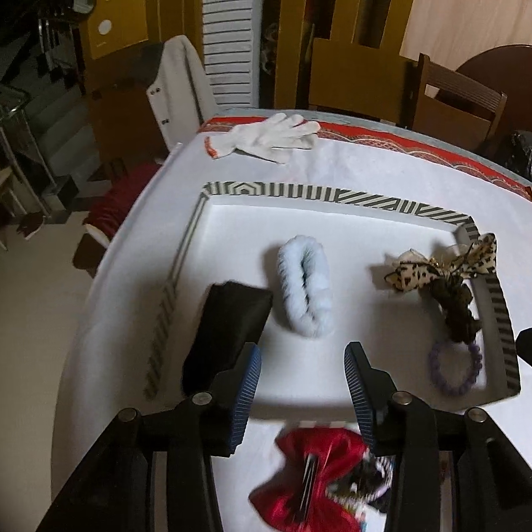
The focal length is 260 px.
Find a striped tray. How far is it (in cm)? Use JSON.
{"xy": [234, 242], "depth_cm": 26.2}
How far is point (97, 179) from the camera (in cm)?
139.4
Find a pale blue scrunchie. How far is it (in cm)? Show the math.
Position in the image: (302, 261)
Endpoints: (297, 236), (316, 337)
Span in pixels = √((316 - 297)² + (337 - 236)²) = 103 px
Physical span ≈ 8.4 cm
Distance = focal length × physical span / span in pixels = 260 × 8.4 / 103 = 21.2 cm
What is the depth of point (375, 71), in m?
0.633
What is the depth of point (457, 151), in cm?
45.5
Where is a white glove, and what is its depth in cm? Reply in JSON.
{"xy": [262, 139], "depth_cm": 35.9}
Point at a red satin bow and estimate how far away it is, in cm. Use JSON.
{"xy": [339, 457], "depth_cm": 15.2}
